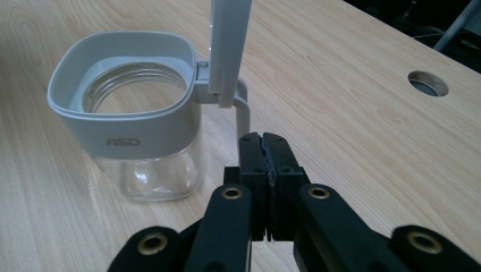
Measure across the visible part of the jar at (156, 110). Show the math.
Actual span ≈ 10.0 cm
Edge pixels: (73, 135), (245, 85)
Span in pixels = sqrt((245 - 73)^2 + (135 - 85)^2) = 179 px
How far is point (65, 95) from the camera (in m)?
0.13
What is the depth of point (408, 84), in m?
0.31
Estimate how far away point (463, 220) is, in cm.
20.9
